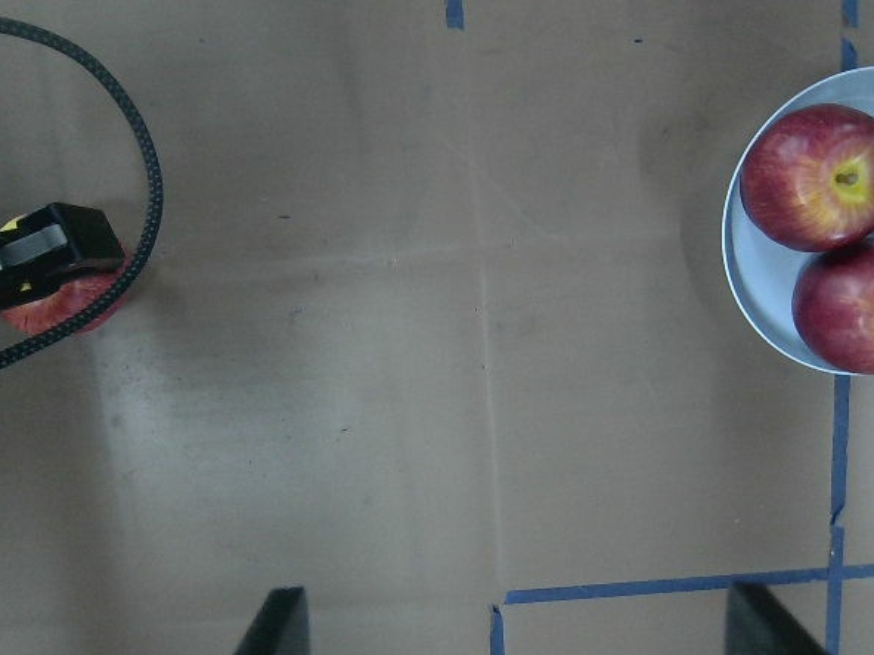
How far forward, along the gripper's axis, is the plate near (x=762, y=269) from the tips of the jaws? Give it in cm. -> 27.3 cm in the pointing direction.
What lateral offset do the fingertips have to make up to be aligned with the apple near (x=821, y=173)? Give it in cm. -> Approximately 17.2 cm to the right.
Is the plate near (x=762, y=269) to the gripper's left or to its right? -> Easy: right.
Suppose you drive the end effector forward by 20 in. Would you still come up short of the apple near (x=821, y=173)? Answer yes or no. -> No
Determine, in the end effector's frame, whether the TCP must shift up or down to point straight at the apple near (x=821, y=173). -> Go up.
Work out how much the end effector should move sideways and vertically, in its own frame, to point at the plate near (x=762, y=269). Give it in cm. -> The gripper should go 17.1 cm to the right and 8.4 cm up.
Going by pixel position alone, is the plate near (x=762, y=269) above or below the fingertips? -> The plate near (x=762, y=269) appears above the fingertips in the 2D image.
